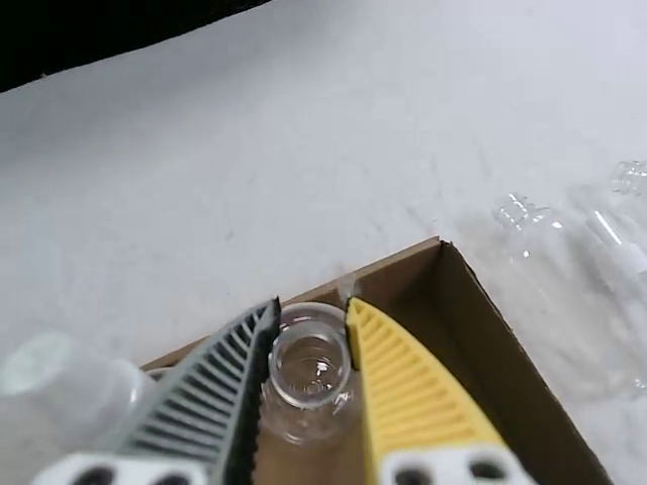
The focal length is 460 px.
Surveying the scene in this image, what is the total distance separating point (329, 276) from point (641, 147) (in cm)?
23.3

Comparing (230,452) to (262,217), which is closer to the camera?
(230,452)

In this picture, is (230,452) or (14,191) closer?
(230,452)

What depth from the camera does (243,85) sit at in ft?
1.159

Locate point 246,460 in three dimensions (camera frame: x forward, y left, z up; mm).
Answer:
(86, 15, -41)

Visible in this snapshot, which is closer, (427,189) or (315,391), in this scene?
(315,391)

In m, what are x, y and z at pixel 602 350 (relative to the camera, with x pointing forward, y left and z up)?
(0.237, -0.144, -0.055)

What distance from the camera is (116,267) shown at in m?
0.273

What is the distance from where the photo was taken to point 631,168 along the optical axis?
0.299 metres

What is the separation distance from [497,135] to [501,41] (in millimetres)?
107

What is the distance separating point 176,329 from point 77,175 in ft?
0.463

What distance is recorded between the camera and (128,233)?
11.23 inches

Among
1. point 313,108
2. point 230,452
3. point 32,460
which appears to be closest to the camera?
point 230,452

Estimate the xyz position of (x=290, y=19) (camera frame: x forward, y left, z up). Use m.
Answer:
(0.395, 0.029, 0.193)

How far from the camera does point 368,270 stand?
0.210 metres

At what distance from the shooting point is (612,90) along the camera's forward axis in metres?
0.340

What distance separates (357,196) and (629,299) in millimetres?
165

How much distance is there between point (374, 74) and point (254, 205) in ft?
0.493

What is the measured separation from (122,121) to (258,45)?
126 mm

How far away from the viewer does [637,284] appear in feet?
0.839

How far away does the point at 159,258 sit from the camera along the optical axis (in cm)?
27.5

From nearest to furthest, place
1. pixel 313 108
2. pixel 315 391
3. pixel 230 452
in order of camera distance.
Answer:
pixel 230 452
pixel 315 391
pixel 313 108

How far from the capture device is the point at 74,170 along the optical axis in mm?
314
